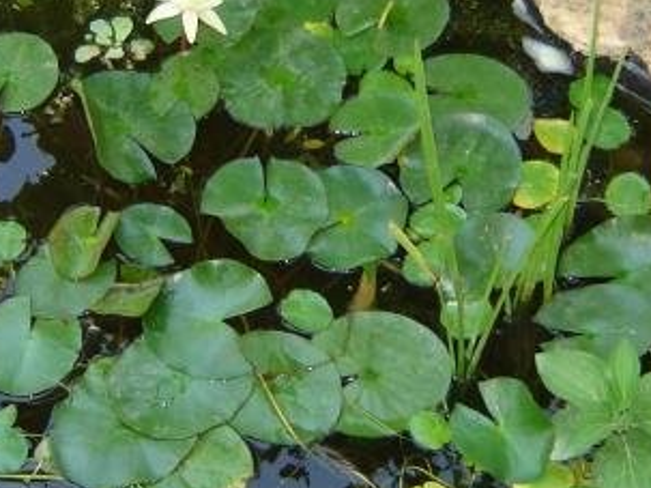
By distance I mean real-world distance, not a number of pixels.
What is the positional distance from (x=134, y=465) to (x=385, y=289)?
21.0 inches

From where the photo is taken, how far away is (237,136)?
7.87 feet

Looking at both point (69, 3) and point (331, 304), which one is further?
point (69, 3)

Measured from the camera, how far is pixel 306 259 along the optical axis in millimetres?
2247

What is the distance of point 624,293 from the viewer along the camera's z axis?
209 cm

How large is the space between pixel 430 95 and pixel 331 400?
0.65m

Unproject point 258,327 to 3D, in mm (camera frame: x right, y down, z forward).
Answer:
(-111, 138, 2163)

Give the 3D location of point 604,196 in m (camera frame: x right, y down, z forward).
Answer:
(0.50, -0.08, 2.29)

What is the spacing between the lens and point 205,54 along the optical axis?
7.82ft

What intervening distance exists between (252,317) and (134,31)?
718 mm

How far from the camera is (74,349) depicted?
2092 millimetres

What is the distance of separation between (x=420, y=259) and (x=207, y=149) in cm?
59

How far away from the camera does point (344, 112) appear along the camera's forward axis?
232 centimetres

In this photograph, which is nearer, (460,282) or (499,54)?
(460,282)

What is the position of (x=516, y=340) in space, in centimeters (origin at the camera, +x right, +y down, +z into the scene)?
(32, 16, 216)

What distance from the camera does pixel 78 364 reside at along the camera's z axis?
7.00ft

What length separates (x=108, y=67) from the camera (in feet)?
8.21

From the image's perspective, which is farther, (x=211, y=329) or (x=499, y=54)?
(x=499, y=54)

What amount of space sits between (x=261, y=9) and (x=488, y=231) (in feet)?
2.14

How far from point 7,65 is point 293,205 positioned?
641mm

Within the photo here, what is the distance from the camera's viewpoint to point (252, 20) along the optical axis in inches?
95.1
